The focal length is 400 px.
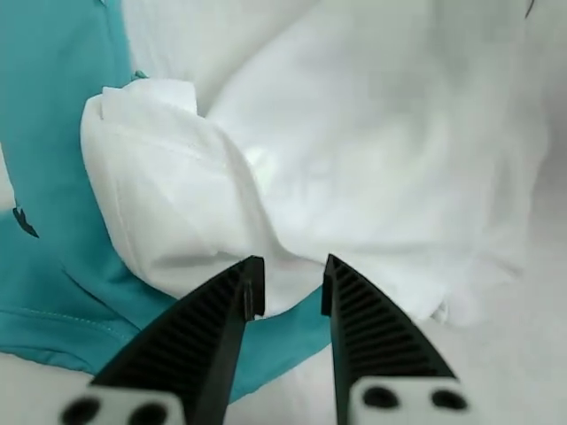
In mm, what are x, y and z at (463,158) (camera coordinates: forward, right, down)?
(183, 86, -22)

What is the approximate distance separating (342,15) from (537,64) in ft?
0.282

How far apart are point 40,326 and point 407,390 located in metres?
0.214

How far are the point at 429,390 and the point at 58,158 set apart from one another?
0.203m

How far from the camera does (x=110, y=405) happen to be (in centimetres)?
7.2

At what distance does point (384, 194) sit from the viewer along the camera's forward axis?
7.31 inches

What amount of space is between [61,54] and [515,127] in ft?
0.710

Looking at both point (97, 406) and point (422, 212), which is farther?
point (422, 212)

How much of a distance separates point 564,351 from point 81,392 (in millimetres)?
207

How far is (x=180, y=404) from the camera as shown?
2.88 inches

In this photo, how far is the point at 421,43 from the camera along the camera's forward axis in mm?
179

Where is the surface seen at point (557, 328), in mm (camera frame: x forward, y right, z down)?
(185, 131, 56)

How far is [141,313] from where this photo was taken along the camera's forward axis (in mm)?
212

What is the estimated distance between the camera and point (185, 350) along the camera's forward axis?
90mm

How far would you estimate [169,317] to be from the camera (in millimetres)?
100

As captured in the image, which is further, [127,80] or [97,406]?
[127,80]

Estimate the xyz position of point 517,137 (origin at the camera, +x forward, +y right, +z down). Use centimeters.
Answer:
(17.7, 10.7, -3.1)

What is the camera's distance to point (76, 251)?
212mm

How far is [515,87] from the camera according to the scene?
17.4 centimetres

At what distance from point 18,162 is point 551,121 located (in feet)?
0.849
